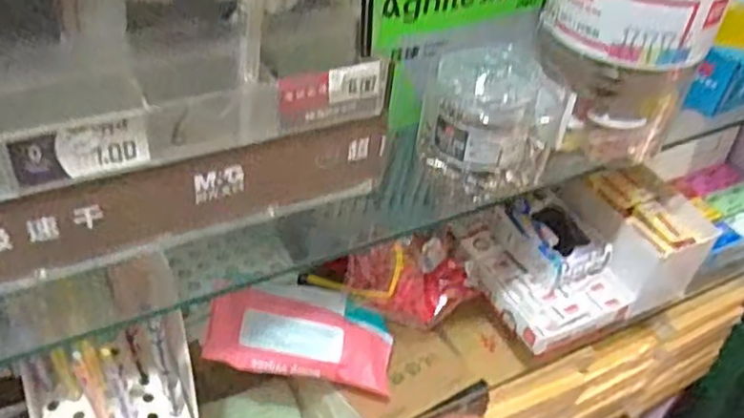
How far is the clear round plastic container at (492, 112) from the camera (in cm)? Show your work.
Edges: (491, 44), (491, 196)
Actual size ≈ 10.9 cm
Size in the image = 196 - 44 = 152 px
Focal length ≈ 690 px
Distance = focal length · actual size / size in the image = 690 · 10.9 / 152 = 49.5 cm
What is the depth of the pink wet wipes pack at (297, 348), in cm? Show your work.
Edges: (209, 317), (392, 349)
Actual size ≈ 17.4 cm
Size in the image = √((392 - 209)² + (349 - 317)²) = 186 px
Distance = focal length · actual size / size in the image = 690 · 17.4 / 186 = 64.5 cm
